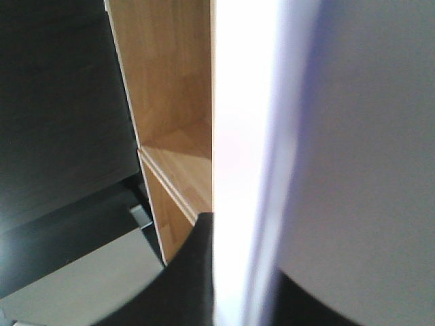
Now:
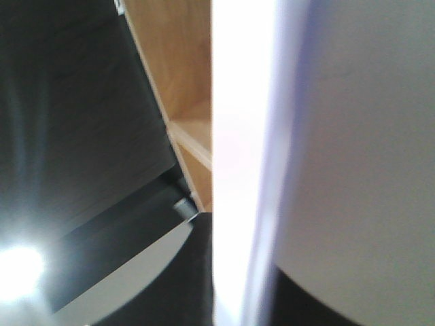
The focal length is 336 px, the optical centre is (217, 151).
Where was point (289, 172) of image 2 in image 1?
hidden
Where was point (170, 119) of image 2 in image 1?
[143, 145]
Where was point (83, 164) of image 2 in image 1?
[43, 159]
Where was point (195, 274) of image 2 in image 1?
on the gripper
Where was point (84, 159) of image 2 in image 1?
[45, 155]
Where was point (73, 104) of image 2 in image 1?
[42, 98]
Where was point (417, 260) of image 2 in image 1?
out of view
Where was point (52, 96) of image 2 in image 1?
[22, 87]
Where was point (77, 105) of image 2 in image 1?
[47, 100]
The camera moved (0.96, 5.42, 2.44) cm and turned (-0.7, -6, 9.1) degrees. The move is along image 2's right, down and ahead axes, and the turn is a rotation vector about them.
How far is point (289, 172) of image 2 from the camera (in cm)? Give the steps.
Match in image 1: hidden, so can't triangulate
Estimated depth ≈ 25.8 cm
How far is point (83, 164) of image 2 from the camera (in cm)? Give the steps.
Match in image 1: (43, 159)
Lens distortion: small
Corrected for the turn = (43, 159) rotated by (0.7, 6, -9.1) degrees = (88, 178)
Parallax in y = 178 - 164 = 14 px
Pixels from centre = 178 - 151 = 27 px
Depth = (focal length · move down - pixels from centre · move ahead) / parallax = (336 · 5.42 - 27 · 2.44) / 14 = (1821.12 - 65.88) / 14 = 1755.24 / 14 = 125.4 cm
